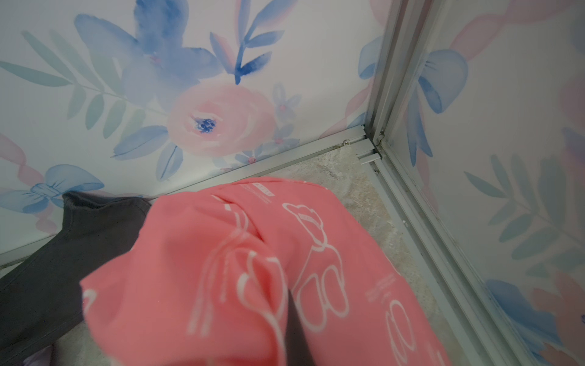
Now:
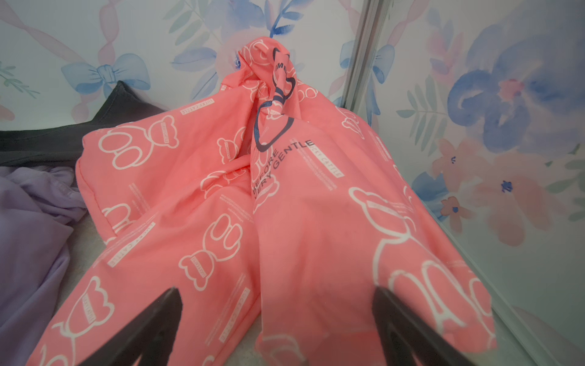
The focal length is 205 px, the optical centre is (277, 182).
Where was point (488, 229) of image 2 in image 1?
out of view
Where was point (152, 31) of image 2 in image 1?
[65, 136]
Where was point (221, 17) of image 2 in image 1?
[150, 85]
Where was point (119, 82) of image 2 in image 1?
[64, 196]
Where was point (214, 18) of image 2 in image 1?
[140, 90]
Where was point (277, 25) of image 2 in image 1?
[242, 62]
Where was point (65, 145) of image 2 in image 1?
[39, 293]
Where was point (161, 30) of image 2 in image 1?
[76, 130]
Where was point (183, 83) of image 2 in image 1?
[141, 168]
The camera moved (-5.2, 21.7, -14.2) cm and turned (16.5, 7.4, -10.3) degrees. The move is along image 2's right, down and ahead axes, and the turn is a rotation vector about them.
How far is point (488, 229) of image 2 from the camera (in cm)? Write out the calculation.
In image 1: out of view, so can't triangulate
Depth by eye: about 25.8 cm
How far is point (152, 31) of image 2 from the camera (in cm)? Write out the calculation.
In image 1: (65, 136)
Lens distortion: small, but non-square pixels can throw off triangulation
Depth by eye: about 36.0 cm
